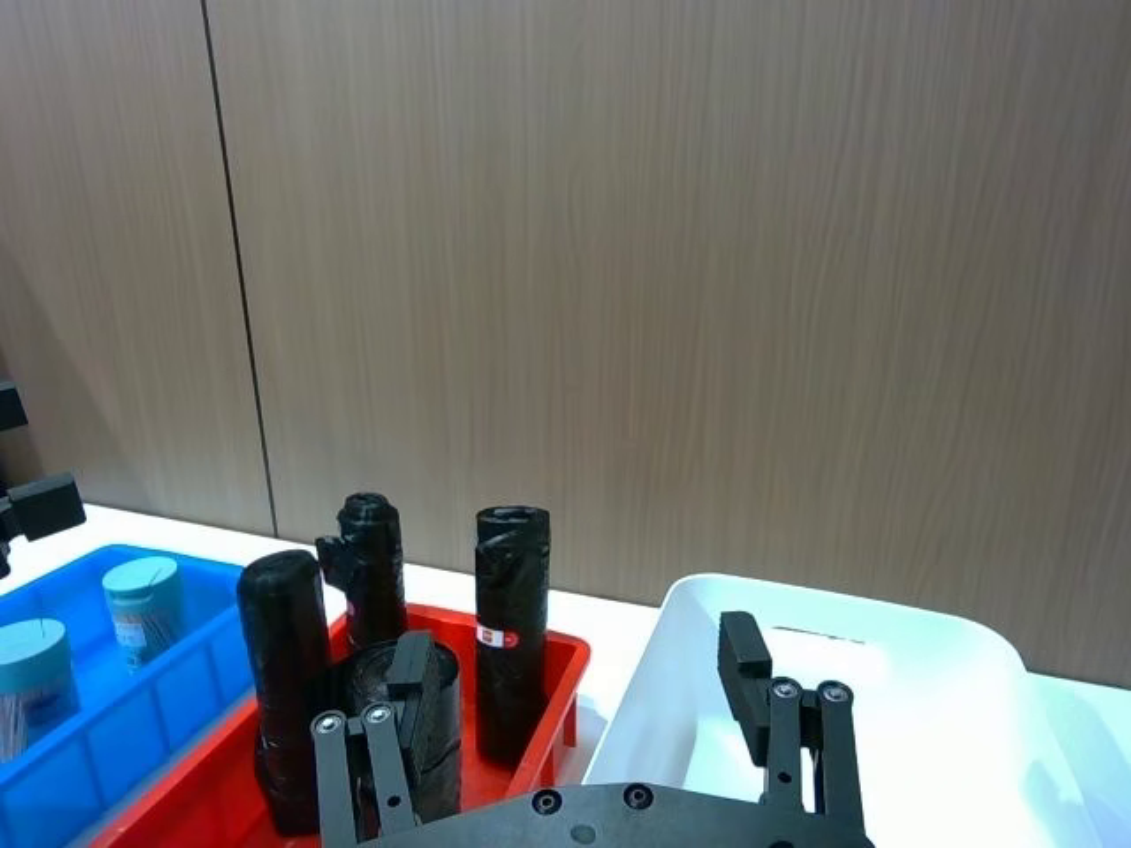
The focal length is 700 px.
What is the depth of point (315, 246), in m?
0.629
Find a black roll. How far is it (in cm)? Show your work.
Pixel: (513, 552)
Edges: (478, 636), (545, 636)
Size in the image = 545 - 478 = 67 px
Actual size ≈ 4.1 cm
Depth = focal length · actual size / size in the image = 700 · 4.1 / 67 = 42.8 cm
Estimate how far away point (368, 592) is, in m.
0.447
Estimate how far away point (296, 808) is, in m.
0.383
